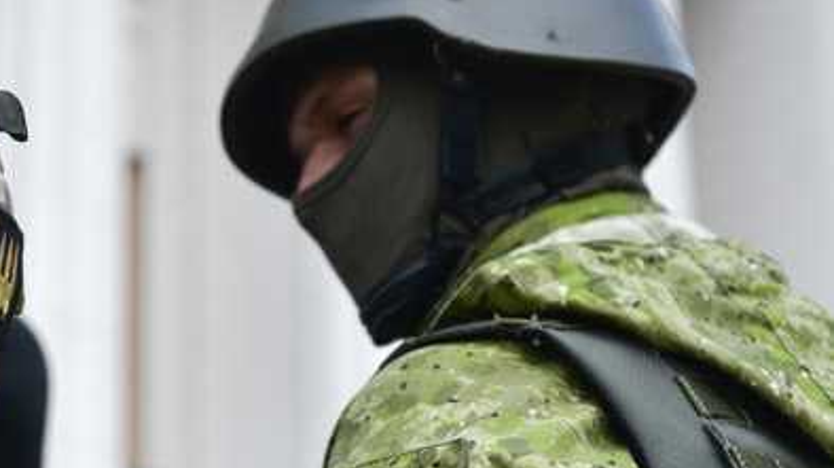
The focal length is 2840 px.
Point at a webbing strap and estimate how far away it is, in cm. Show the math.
Pixel: (458, 136)
Opposite edges: (456, 51), (462, 219)
Span in pixels = √((462 − 456)² + (219 − 51)²) = 168 px
Actual span ≈ 11.1 cm
Distance = focal length × actual span / span in pixels = 2840 × 11.1 / 168 = 187.6 cm
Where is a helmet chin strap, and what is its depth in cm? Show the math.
Pixel: (481, 195)
Opposite edges: (363, 322), (631, 123)
Span in pixels = √((631 − 363)² + (322 − 123)²) = 334 px
Actual span ≈ 22.3 cm
Distance = focal length × actual span / span in pixels = 2840 × 22.3 / 334 = 189.6 cm
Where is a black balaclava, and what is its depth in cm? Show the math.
Pixel: (407, 155)
Opposite edges: (327, 253), (636, 79)
Span in pixels = √((636 − 327)² + (253 − 79)²) = 355 px
Actual span ≈ 23.9 cm
Distance = focal length × actual span / span in pixels = 2840 × 23.9 / 355 = 191.2 cm
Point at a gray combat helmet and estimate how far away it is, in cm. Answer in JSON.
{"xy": [458, 3], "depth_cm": 193.2}
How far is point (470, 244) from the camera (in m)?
1.889
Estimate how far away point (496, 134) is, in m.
1.906
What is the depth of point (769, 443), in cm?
163.4
